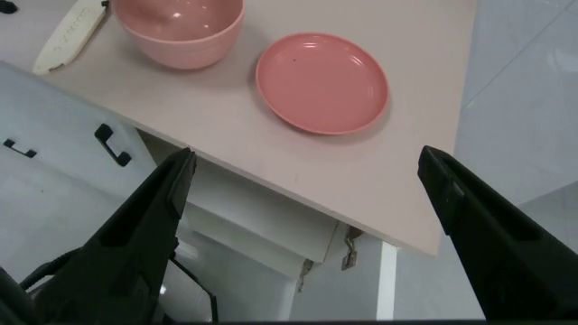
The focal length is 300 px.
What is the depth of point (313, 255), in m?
0.643
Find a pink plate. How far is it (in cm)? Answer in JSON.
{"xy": [321, 82], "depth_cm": 38.7}
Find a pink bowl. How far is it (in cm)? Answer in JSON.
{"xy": [183, 31], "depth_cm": 39.0}
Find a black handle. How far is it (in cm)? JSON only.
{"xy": [103, 134], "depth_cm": 44.5}
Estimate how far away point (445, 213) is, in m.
0.099
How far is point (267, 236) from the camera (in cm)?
65.2
